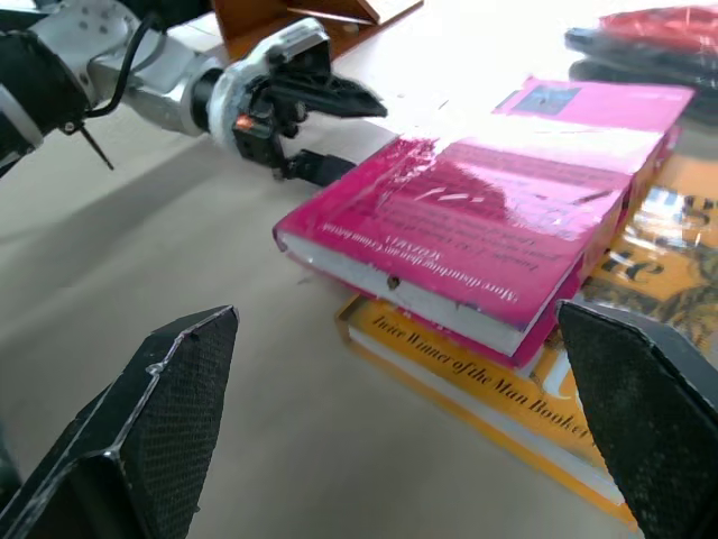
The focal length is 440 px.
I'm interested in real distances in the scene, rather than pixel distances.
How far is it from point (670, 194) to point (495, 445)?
0.18 metres

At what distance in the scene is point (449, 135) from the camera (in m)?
0.28

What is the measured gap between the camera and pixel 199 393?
0.08 meters

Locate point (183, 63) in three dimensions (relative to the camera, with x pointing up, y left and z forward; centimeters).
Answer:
(15.0, 12.3, 31.9)

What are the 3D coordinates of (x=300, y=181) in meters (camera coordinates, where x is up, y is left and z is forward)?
(0.068, 0.041, 0.340)

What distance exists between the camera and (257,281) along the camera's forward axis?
0.905ft

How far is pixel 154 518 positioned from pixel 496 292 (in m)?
0.15

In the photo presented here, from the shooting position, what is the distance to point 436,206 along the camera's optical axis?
0.23m

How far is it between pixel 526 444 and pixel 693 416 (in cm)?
13.4

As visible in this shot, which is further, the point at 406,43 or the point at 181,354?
the point at 406,43

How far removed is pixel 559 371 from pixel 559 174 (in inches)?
4.11

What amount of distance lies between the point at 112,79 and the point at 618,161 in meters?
0.32

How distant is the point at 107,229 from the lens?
338 millimetres

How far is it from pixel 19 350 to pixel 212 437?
0.844 ft

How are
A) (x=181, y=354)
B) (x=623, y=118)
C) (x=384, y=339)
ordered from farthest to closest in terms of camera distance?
(x=623, y=118)
(x=384, y=339)
(x=181, y=354)

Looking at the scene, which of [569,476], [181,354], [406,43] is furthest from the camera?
[406,43]

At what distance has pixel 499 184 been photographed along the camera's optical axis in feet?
0.76

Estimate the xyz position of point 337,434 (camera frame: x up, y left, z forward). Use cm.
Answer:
(-7.6, 0.7, 20.7)

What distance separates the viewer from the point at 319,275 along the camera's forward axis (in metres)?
0.27

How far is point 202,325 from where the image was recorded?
8.3cm

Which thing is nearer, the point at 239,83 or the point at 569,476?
the point at 569,476

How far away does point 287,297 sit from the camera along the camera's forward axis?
0.866 ft

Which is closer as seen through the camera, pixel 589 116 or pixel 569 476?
pixel 569 476
